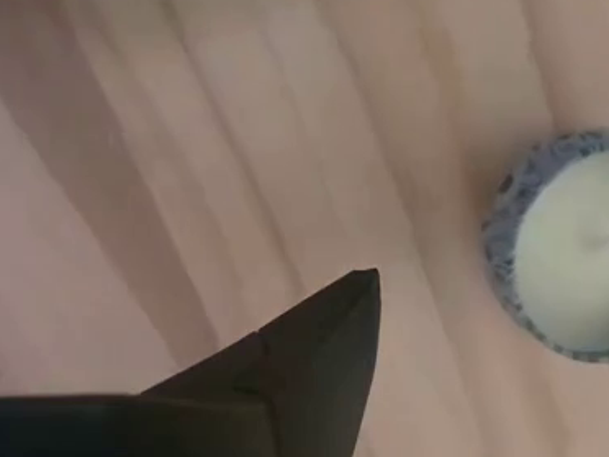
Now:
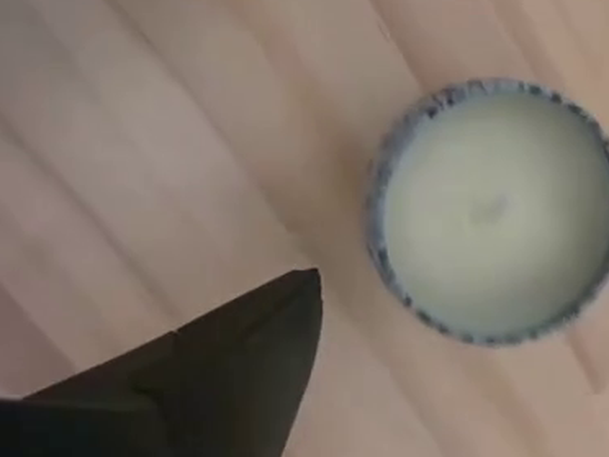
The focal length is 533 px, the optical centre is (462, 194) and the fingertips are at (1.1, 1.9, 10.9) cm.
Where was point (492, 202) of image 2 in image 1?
[605, 237]
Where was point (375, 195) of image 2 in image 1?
[516, 210]
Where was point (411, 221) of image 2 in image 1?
[539, 239]
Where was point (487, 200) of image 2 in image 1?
[601, 235]
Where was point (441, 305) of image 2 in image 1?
[542, 316]
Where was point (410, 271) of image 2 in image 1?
[525, 280]
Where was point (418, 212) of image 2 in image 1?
[545, 232]
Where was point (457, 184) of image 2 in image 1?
[583, 216]
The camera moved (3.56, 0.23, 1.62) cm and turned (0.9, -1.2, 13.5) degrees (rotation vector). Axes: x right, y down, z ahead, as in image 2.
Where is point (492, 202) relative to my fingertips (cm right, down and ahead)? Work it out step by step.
Same point in image 1: (605, 237)
Lens distortion: small
With the camera's turn undone = (605, 237) rotated by (-0.9, 1.2, -13.5) degrees = (624, 209)
Disparity in x = 624 - 492 = 132 px
Pixels from centre = 624 - 462 = 162 px
Depth = (focal length * move right - pixels from centre * move ahead) / disparity = (533 * 3.56 - 162 * 1.62) / 132 = (1897.48 - 262.44) / 132 = 1635.04 / 132 = 12.4 cm
Right of the camera = (x - centre x) * depth / focal length = (492 - 462) * 12.4 / 533 = 0.7 cm
Down from the camera = (y - centre y) * depth / focal length = (202 - 194) * 12.4 / 533 = 0.2 cm
Offset = (right, down, depth) - fingertips = (0.7, 0.2, 12.4) - (1.1, 1.9, 10.9) = (-0.4, -1.7, 1.5) cm
Between the fingers? no
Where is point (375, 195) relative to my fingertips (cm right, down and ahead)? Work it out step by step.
Same point in image 1: (516, 210)
Lens distortion: small
With the camera's turn undone = (516, 210) rotated by (-0.9, 1.2, -13.5) degrees = (530, 204)
Disparity in x = 530 - 375 = 155 px
Pixels from centre = 530 - 462 = 68 px
Depth = (focal length * move right - pixels from centre * move ahead) / disparity = (533 * 3.56 - 68 * 1.62) / 155 = (1897.48 - 110.16) / 155 = 1787.32 / 155 = 11.5 cm
Right of the camera = (x - centre x) * depth / focal length = (375 - 462) * 11.5 / 533 = -1.9 cm
Down from the camera = (y - centre y) * depth / focal length = (195 - 194) * 11.5 / 533 = 0.0 cm
Offset = (right, down, depth) - fingertips = (-1.9, 0.0, 11.5) - (1.1, 1.9, 10.9) = (-3.0, -1.9, 0.6) cm
Between the fingers? maybe
